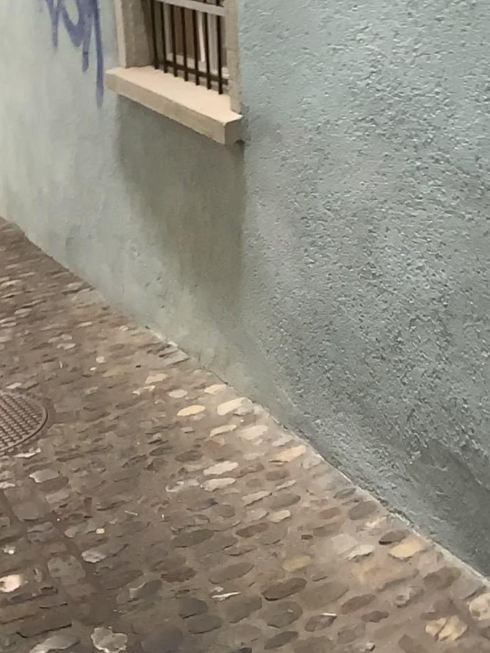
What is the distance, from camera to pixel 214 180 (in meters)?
4.06

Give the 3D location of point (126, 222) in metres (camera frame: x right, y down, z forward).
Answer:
(-0.53, -0.46, 4.92)

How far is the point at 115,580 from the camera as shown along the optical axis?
2.98 meters

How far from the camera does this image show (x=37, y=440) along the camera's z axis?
387 cm

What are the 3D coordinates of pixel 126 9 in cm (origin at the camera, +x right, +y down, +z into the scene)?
(-50, -133, 455)

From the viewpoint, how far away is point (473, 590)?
2745 millimetres

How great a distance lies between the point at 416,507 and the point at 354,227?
30.5 inches

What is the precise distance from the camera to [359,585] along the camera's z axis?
283cm

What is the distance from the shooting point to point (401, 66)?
2664 mm

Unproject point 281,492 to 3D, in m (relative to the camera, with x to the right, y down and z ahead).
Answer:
(0.11, 0.49, 3.35)

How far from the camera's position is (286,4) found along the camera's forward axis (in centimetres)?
320

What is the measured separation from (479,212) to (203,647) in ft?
3.89

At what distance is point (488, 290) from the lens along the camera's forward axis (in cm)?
250

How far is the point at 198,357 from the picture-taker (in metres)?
4.43
